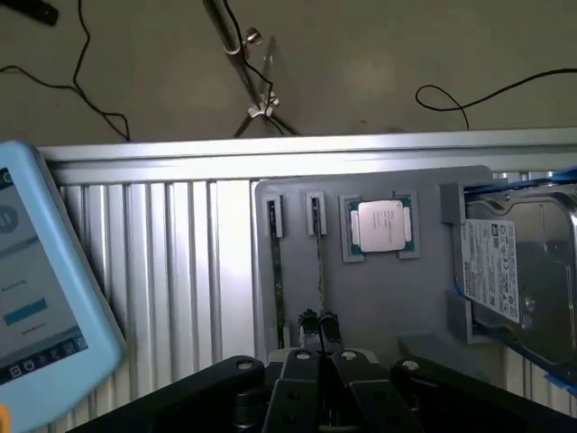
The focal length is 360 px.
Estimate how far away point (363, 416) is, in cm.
7.3
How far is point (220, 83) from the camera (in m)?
1.182
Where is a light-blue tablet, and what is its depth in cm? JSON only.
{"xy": [35, 290], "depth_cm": 28.9}
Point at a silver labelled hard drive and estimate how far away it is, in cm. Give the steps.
Pixel: (510, 271)
Endpoints: (519, 189), (519, 351)
Span in the image = 351 - 189 = 162 px
Actual span: about 9.7 cm
Distance from the camera = focal length * actual span / span in the image = 360 * 9.7 / 162 = 21.6 cm
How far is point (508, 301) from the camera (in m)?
0.217
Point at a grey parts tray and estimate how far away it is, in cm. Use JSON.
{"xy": [397, 308], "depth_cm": 30.6}
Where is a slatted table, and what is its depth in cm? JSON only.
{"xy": [179, 262], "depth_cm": 32.2}
